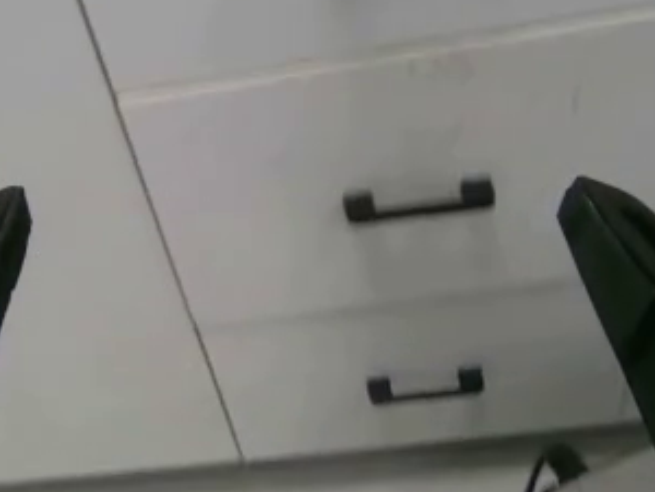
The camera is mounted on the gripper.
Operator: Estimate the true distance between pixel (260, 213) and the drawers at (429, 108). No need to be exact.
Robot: It's about 14 centimeters.
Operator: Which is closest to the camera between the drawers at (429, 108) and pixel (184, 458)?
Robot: Going with the drawers at (429, 108).
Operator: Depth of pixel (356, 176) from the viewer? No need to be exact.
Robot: Estimated at 50 centimeters.
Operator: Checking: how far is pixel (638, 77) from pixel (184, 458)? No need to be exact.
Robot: Roughly 52 centimeters.
